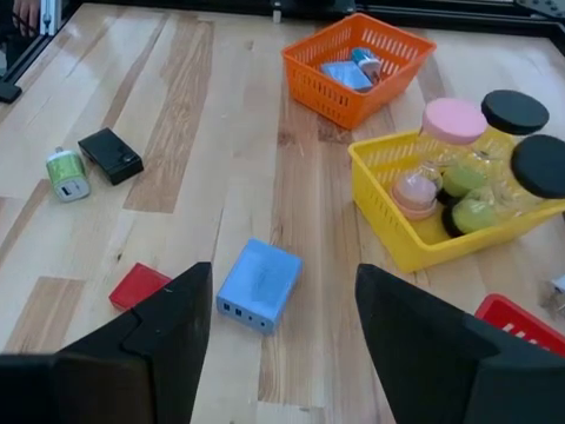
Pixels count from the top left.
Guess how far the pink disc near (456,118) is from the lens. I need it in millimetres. 288 mm
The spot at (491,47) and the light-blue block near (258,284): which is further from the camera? the spot at (491,47)
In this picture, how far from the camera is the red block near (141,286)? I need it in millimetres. 267 mm
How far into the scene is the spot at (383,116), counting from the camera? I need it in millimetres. 454 mm
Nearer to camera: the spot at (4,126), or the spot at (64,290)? the spot at (64,290)
